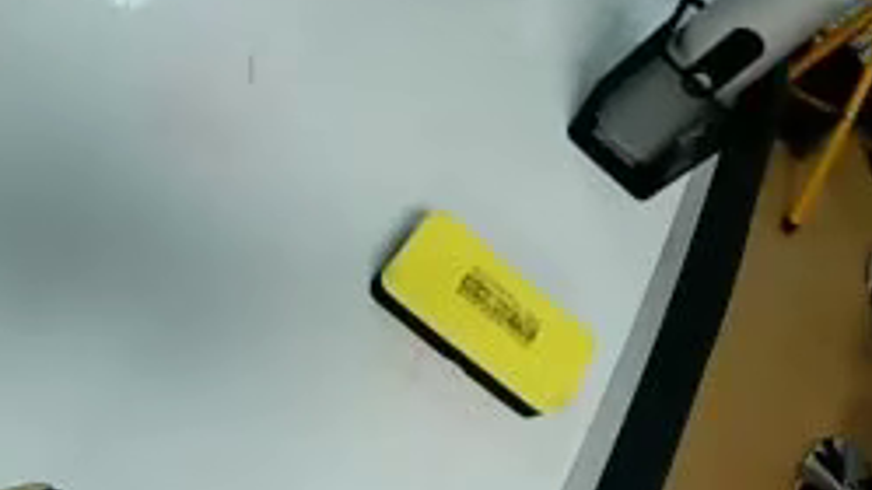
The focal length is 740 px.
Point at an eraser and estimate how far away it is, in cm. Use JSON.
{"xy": [485, 313], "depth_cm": 34.8}
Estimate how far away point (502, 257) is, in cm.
40.0
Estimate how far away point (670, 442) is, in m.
0.401
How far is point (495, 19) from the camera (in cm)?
48.3
